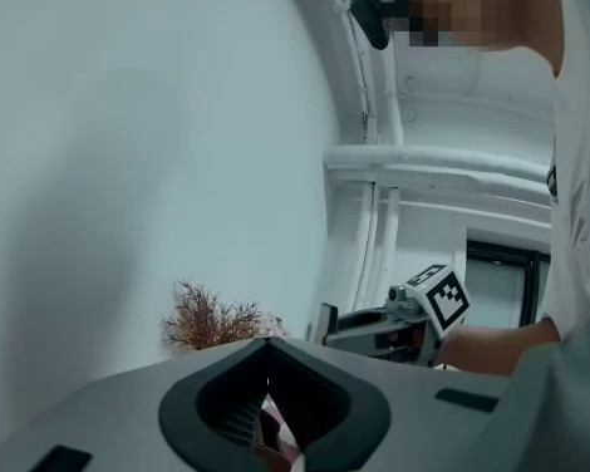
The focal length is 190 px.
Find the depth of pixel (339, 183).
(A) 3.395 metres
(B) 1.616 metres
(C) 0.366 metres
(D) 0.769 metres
B
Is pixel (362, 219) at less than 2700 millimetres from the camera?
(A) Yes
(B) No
A
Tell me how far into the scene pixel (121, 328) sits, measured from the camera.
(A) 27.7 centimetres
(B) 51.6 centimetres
A
